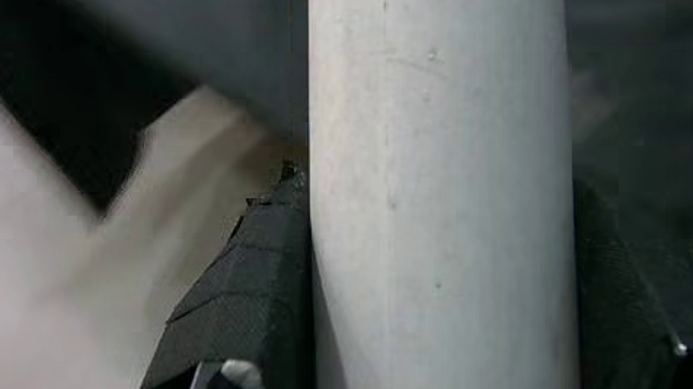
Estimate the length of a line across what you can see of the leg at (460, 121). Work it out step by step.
Actual size ≈ 3.5 cm
Endpoints: (310, 127), (568, 117)
Size in pixels = √((568 − 310)² + (127 − 117)²) = 258 px
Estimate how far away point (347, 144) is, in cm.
7.7
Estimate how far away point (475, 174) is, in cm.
7.2
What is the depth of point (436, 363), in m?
0.07
